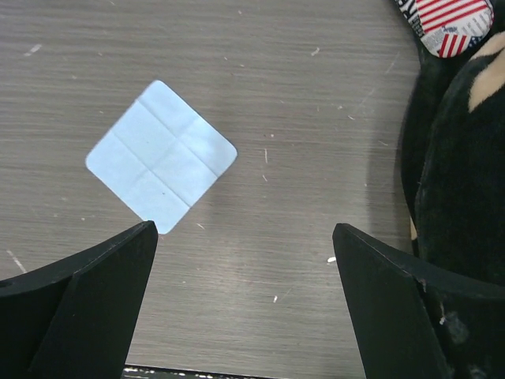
Input: Given the gripper's current pointing direction, how far ahead of the fingertips is the light blue cloth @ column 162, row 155?
a: 19.0 cm
b: 33.4 cm
Output: a
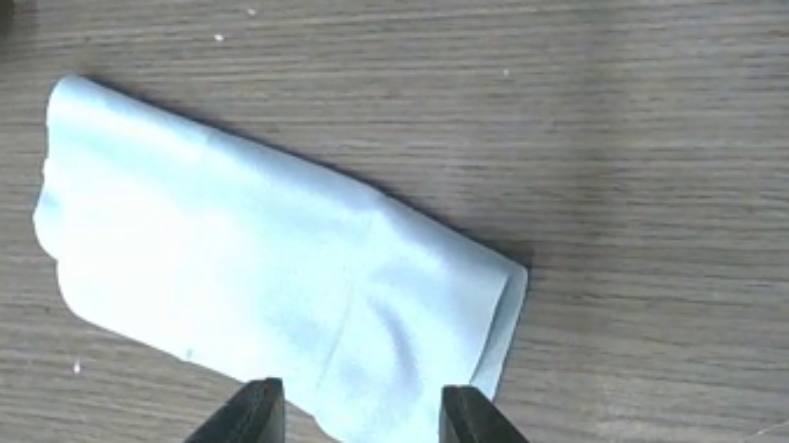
Input: Given the gripper's current pointing direction, how far ahead of the fingertips is the light blue cloth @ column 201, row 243?
a: 15.7 cm
b: 9.3 cm
Output: b
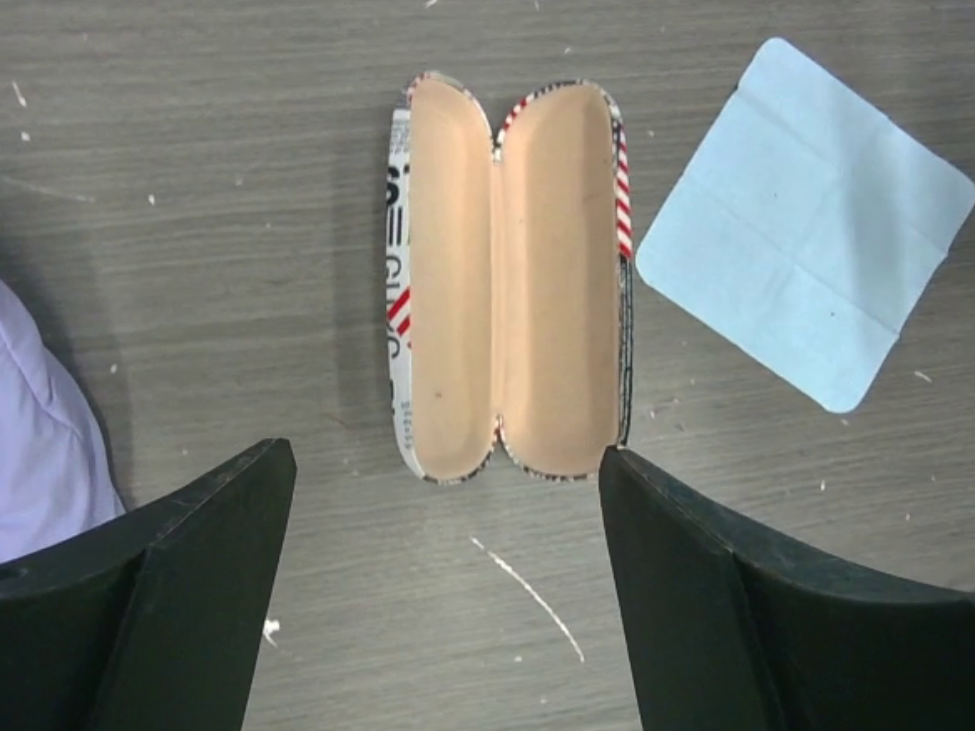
Input: Given the gripper's current pointing direction, how far ahead of the fingertips is the lavender cloth @ column 12, row 459?
a: 4.1 cm
b: 2.0 cm
c: 5.8 cm
d: 2.9 cm
Output: a
